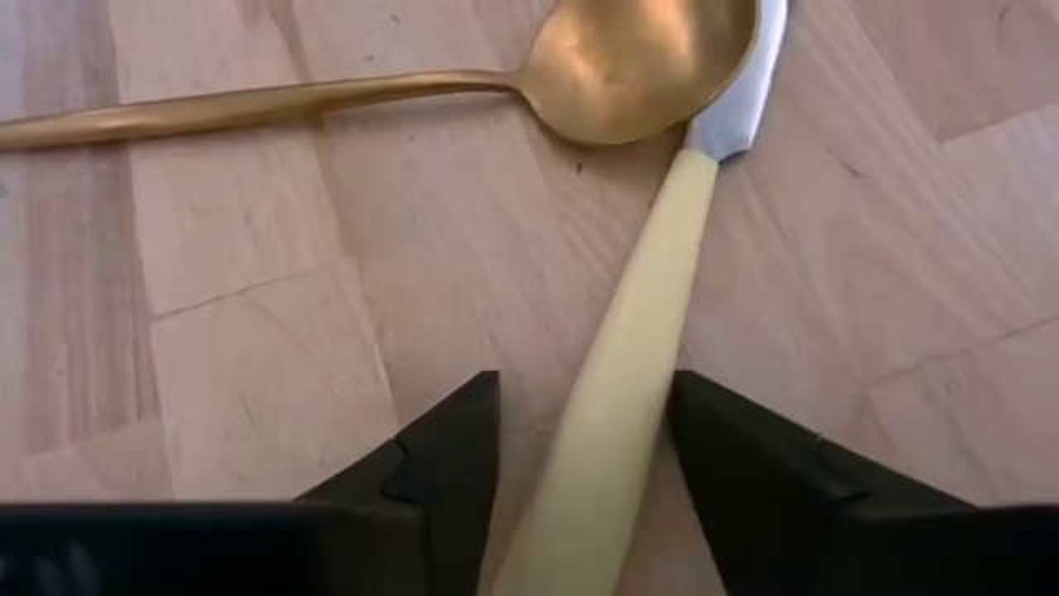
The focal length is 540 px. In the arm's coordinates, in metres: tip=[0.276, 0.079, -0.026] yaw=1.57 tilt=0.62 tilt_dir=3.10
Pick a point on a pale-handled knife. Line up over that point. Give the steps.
Pale-handled knife: at (637, 315)
Going straight down, the gripper lands at: (585, 391)
Gap right in the picture ~ 0.007 m
Gap up in the picture ~ 0.012 m
Picture right, in the arm's axes = (cos(yaw), sin(yaw)) = (cos(1.57), sin(1.57)) = (0.001, 1.000)
Picture up, in the arm's axes = (-sin(yaw), cos(yaw)) = (-1.000, 0.001)
Move = gap right * picture right + gap up * picture up = 0.007 * (0.001, 1.000) + 0.012 * (-1.000, 0.001) = (-0.012, 0.007) m
Target = tip + move = (0.276, 0.079) + (-0.012, 0.007) = (0.264, 0.086) m
Length of the move = sqrt((-0.012)**2 + 0.007**2) = 0.014 m
Already lined up (within 0.02 m)? 0.014 < 0.02, so yes
